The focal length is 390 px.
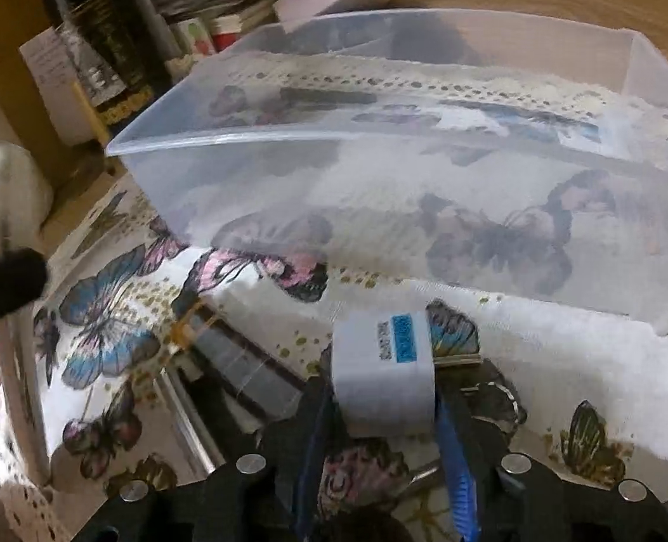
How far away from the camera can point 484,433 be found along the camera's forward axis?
84mm

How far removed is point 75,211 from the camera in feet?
1.03

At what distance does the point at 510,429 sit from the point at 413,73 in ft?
0.80

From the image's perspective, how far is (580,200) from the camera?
0.10m

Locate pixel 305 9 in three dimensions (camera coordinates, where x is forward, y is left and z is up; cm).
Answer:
(26.4, 2.9, 21.0)

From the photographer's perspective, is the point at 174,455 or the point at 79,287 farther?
the point at 79,287

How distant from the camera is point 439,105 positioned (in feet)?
0.82

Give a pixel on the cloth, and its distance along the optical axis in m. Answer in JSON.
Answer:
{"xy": [611, 382], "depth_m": 0.114}

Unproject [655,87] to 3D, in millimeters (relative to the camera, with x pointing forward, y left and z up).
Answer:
(131, -156, 98)

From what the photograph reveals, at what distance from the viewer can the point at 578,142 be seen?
0.20 metres

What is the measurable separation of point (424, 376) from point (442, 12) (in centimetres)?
21.2

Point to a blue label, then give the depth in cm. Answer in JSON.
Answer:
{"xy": [402, 339], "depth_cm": 11.1}

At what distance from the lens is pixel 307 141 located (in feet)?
0.40

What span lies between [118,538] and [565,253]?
146mm

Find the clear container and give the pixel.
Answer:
(453, 173)

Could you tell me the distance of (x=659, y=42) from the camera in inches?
7.66

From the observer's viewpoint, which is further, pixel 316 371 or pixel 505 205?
pixel 316 371

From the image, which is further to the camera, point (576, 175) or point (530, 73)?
point (530, 73)

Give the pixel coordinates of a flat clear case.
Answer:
(243, 363)

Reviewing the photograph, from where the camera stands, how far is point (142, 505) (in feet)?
0.20

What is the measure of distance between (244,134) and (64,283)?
19.0 cm
